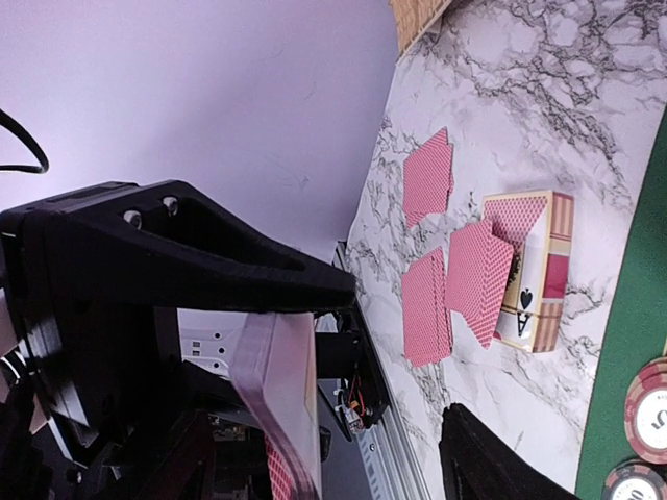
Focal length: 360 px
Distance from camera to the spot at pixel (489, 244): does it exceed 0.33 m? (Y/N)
N.
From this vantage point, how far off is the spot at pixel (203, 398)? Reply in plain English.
The camera is separated from the spot at pixel (203, 398) by 0.137 m.
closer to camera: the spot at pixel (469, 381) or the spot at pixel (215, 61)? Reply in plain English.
Out of the spot at pixel (469, 381) and the spot at pixel (215, 61), closest to the camera is the spot at pixel (469, 381).
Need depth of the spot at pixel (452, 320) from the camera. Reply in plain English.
The range from the camera to the spot at pixel (452, 320) is 0.280 m.
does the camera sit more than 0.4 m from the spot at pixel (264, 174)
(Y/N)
Y.
